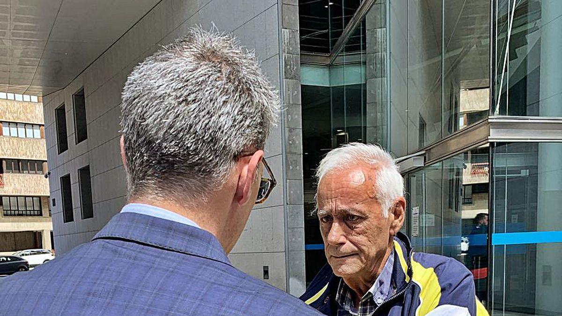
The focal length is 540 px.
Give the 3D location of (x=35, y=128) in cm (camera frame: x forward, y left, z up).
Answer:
(5453, 2491, 299)

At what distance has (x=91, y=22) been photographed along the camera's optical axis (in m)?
16.3

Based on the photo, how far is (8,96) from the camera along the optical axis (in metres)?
52.7

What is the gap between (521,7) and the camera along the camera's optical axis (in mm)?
5195

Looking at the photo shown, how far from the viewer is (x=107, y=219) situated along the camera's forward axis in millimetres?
19656

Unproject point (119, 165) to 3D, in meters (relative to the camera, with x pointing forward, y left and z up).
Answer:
(18.77, 5.63, -0.25)

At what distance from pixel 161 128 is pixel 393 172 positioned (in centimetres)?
119

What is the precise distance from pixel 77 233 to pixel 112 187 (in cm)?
544

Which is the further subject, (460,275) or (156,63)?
(460,275)

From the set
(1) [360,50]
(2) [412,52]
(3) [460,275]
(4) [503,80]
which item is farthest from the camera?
(1) [360,50]

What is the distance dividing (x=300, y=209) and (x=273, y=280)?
1.60 meters

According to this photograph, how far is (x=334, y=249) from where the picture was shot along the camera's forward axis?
6.79 feet

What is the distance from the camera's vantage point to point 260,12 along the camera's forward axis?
38.0 feet

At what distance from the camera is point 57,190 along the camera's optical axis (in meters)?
26.3

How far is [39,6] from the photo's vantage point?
1455 centimetres

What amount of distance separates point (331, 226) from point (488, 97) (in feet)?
11.8

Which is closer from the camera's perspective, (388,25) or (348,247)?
(348,247)

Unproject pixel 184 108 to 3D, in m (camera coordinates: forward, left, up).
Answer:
(1.06, 0.19, 0.10)

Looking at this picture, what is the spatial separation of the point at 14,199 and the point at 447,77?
52468 millimetres

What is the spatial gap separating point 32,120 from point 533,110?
2205 inches

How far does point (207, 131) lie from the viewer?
107 centimetres

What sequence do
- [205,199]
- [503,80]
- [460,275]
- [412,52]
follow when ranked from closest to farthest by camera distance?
[205,199]
[460,275]
[503,80]
[412,52]

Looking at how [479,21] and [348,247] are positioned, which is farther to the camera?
[479,21]
